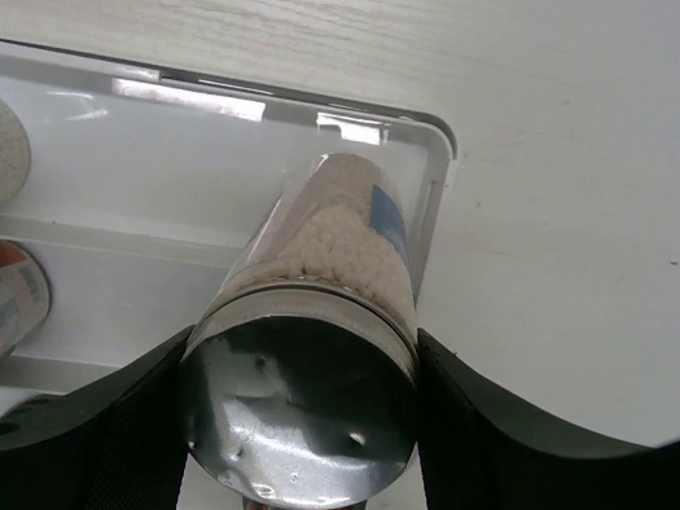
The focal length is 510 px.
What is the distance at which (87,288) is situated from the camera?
26.9 centimetres

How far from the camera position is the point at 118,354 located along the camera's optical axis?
0.921ft

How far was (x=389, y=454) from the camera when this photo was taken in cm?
10.6

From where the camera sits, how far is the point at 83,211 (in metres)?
0.257

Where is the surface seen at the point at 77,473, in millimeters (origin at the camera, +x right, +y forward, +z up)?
(-40, 74, -33)

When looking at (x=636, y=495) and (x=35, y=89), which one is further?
(x=35, y=89)

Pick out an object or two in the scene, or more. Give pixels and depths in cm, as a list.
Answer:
- white ridged rectangular tray [238,101]: 25.0 cm
- tall white-and-blue condiment bottle [347,242]: 14.1 cm

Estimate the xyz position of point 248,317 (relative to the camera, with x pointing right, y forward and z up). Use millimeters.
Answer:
(-19, 103, -13)

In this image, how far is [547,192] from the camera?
28.4 centimetres

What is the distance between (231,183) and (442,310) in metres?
0.140

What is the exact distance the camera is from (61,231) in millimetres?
259

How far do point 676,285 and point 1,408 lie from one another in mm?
407

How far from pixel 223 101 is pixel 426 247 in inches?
4.86

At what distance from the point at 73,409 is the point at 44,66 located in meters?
0.209

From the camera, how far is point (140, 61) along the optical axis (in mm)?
247

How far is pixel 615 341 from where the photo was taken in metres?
0.313

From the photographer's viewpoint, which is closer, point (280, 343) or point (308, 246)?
point (280, 343)

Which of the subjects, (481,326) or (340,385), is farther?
(481,326)
